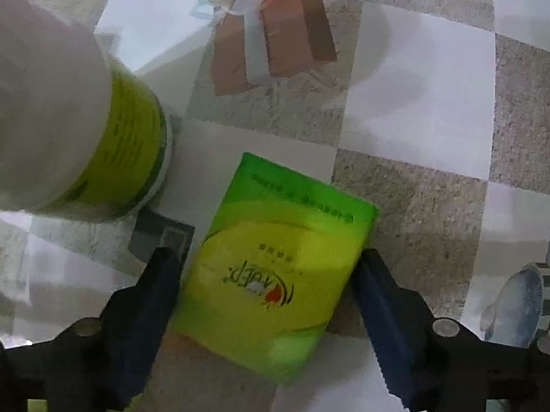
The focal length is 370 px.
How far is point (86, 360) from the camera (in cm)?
6.5
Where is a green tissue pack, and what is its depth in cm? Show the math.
Position in the image: (277, 256)
Edges: (206, 238), (338, 299)
Apparent span = √((338 - 206)² + (299 - 238)²) = 145 px
Actual span ≈ 4.4 cm
Distance from the camera = focal length × actual span / apparent span = 370 × 4.4 / 145 = 11.2 cm
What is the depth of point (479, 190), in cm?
12.4
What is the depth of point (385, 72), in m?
0.139
